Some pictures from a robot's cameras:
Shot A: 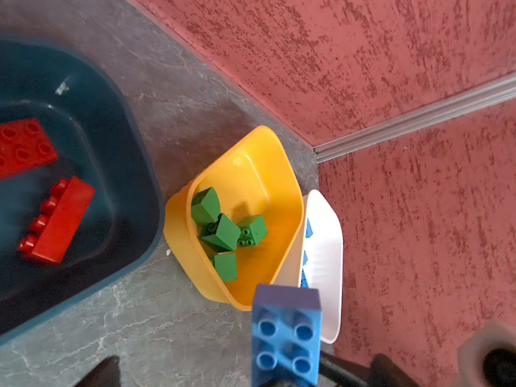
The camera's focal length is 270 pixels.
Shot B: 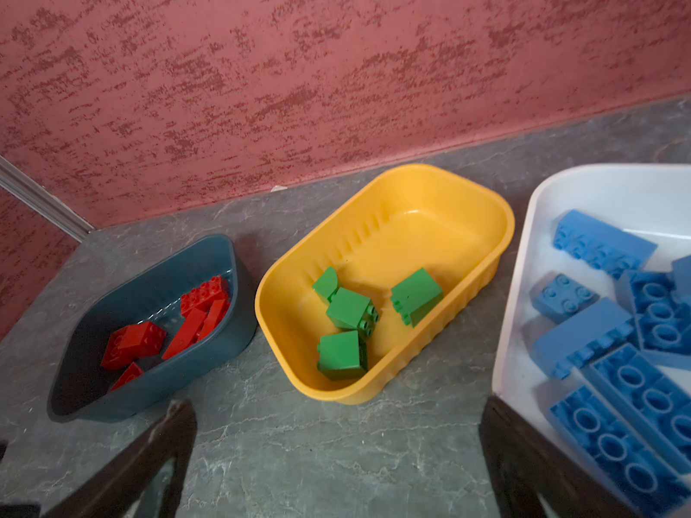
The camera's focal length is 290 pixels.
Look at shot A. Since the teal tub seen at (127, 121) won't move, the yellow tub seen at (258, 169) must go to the left in the image to meet it.
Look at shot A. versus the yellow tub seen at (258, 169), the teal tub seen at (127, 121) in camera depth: closer
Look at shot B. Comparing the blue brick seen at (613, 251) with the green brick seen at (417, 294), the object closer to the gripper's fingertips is the green brick.
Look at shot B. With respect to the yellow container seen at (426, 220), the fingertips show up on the left side of the frame.
